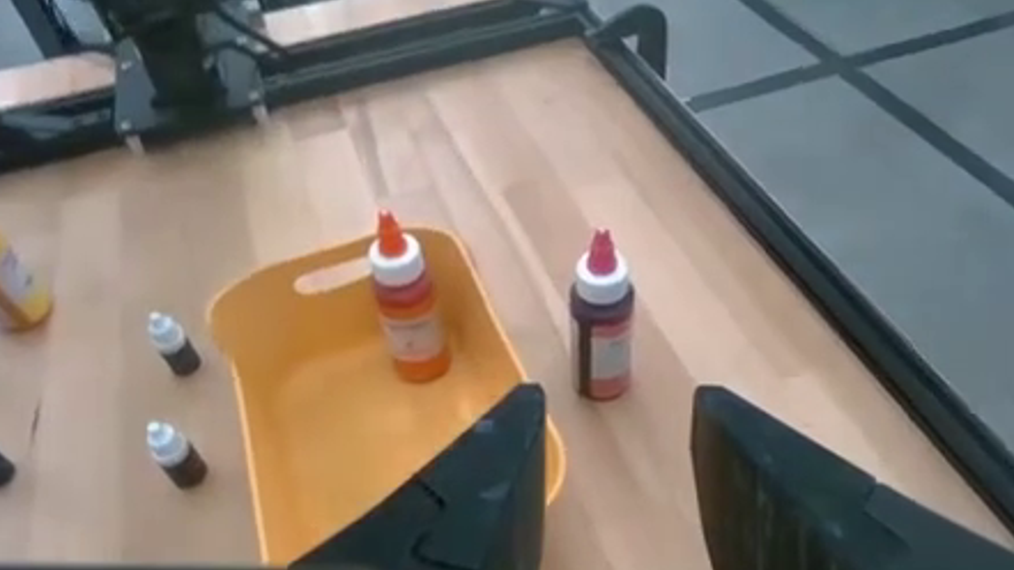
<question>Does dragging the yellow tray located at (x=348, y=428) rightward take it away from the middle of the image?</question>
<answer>no</answer>
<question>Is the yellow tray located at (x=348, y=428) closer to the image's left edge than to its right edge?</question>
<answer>yes</answer>
